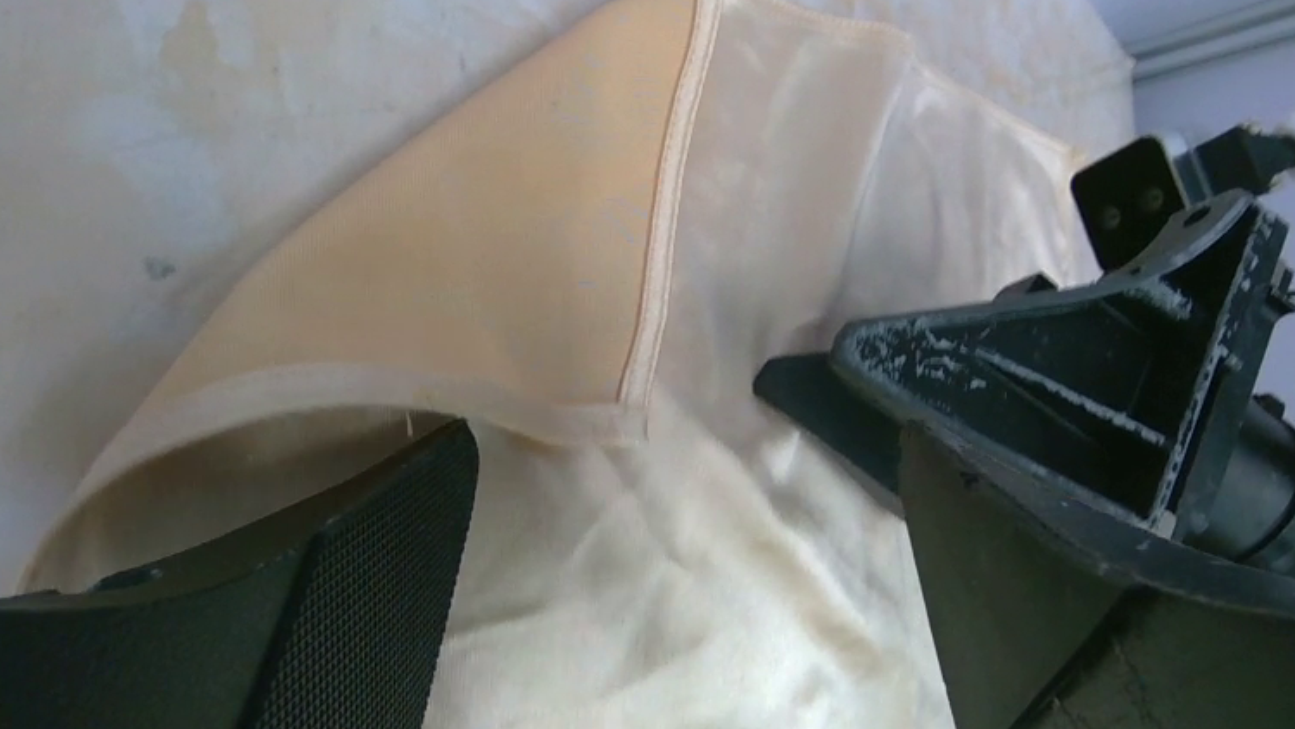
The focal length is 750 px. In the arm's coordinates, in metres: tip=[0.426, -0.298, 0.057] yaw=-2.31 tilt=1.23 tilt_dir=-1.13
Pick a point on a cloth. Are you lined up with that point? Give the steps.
Cloth: pixel (688, 607)
Where the gripper would land if lowered vertically: (572, 446)
Offset right in the picture: about 0.044 m
Offset up in the picture: about -0.041 m
Picture right, in the arm's axes = (cos(yaw), sin(yaw)) = (cos(-2.31), sin(-2.31)) = (-0.674, -0.739)
Picture up, in the arm's axes = (-sin(yaw), cos(yaw)) = (0.739, -0.674)
Move = offset right * picture right + offset up * picture up = 0.044 * (-0.674, -0.739) + (-0.041) * (0.739, -0.674) = (-0.060, -0.005) m
Goal = tip + move = (0.426, -0.298) + (-0.060, -0.005) = (0.366, -0.303) m
Length of the move = sqrt((-0.060)^2 + (-0.005)^2) = 0.060 m
Lined up (within 0.02 m)? 0.060 >= 0.02, so no
